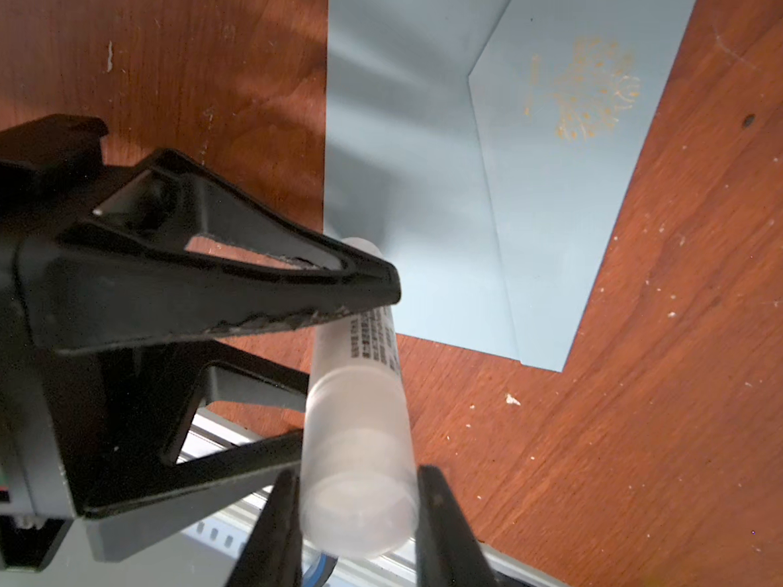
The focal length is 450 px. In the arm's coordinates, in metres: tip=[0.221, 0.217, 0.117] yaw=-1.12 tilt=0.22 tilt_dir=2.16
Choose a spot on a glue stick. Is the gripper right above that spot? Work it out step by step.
Glue stick: at (360, 495)
Going straight down, the gripper lands at: (353, 493)
Error right in the image ~ 0.002 m
Error up in the image ~ 0.009 m
Image right, in the arm's axes = (cos(yaw), sin(yaw)) = (cos(-1.12), sin(-1.12)) = (0.436, -0.900)
Image up, in the arm's axes = (-sin(yaw), cos(yaw)) = (0.900, 0.436)
Move = error right * image right + error up * image up = 0.002 * (0.436, -0.900) + 0.009 * (0.900, 0.436) = (0.009, 0.002) m
Target = tip + move = (0.221, 0.217) + (0.009, 0.002) = (0.230, 0.219) m
Length of the move = sqrt(0.009**2 + 0.002**2) = 0.009 m
Lined up (within 0.02 m)? 0.009 < 0.02, so yes
